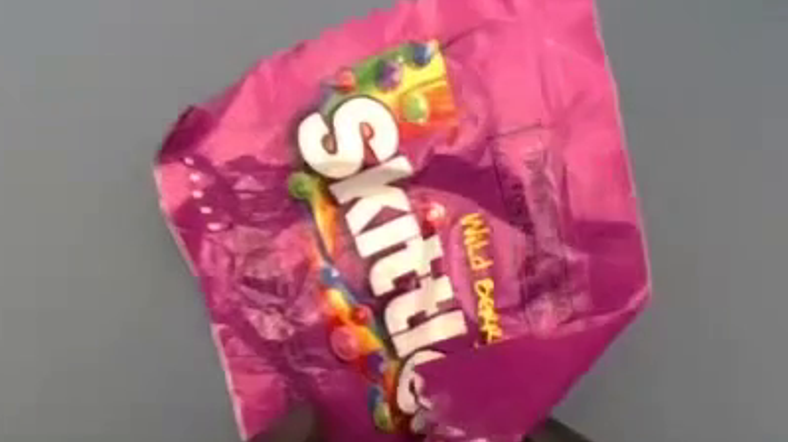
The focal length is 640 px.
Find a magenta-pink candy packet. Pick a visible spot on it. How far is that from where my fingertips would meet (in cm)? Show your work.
Where the fingertips would meet: at (419, 427), depth ≈ 10.9 cm
Magenta-pink candy packet: at (397, 198), depth ≈ 9.3 cm
Ahead = object depth − fingertip depth = 9.3 − 10.9 = -1.6 cm
Right of the fingertips ≈ -0.5 cm
Down from the fingertips ≈ -3.6 cm
Distance = √(ahead² + right² + down²) = √((-1.6)² + (-0.5)² + (-3.6)²) = 4.0 cm
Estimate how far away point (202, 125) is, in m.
0.097
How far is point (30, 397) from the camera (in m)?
0.102
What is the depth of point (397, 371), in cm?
9.2
